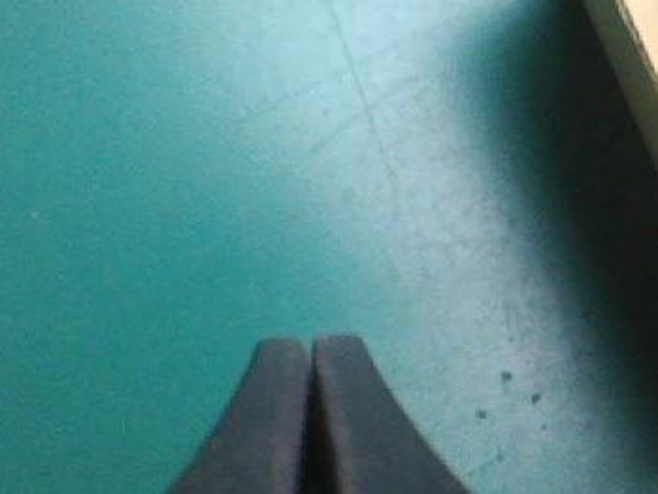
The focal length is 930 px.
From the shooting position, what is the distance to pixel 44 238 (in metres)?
0.275

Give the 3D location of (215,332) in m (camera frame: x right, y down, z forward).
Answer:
(-0.034, 0.025, 0.279)

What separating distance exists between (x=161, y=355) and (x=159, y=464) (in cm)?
3.2

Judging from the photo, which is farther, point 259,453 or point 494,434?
point 494,434

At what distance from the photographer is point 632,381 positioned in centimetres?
28.4

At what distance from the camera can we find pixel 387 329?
0.919ft

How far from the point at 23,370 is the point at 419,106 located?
5.54 inches

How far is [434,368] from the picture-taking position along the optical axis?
28.2 cm

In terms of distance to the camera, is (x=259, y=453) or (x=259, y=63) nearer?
(x=259, y=453)

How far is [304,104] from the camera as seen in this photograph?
273 mm

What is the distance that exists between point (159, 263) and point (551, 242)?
0.116 meters

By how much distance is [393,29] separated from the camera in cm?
27.2

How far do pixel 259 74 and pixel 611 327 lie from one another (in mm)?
128

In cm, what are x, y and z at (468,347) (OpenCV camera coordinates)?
(4.1, 3.0, 28.2)

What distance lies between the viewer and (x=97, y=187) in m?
0.274

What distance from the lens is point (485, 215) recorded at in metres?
0.278

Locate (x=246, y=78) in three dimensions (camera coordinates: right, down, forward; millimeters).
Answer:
(-25, -50, 272)

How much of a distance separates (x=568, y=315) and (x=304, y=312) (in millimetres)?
78

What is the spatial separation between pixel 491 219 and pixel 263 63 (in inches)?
3.23

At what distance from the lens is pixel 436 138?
276 mm

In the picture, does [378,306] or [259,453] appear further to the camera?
[378,306]
